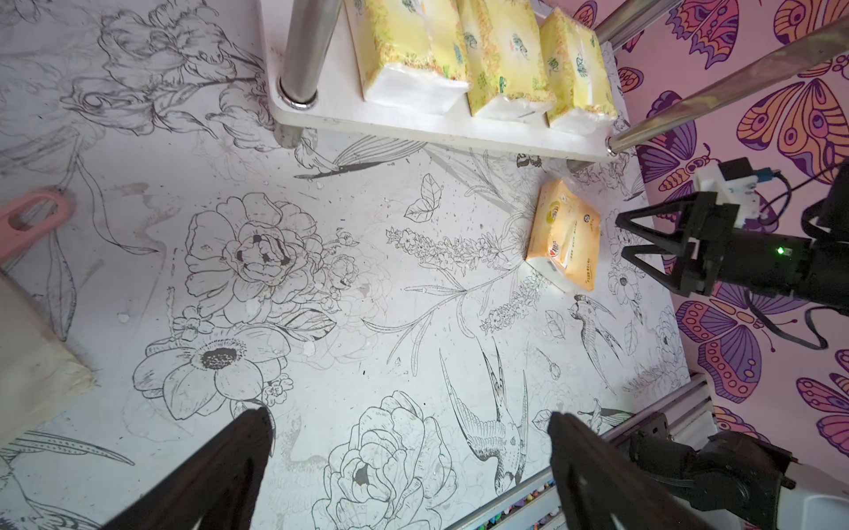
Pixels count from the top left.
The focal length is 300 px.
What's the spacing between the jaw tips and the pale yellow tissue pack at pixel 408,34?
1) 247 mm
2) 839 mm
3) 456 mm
1
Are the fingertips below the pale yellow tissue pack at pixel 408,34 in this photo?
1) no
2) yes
2
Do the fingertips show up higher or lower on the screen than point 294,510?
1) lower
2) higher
2
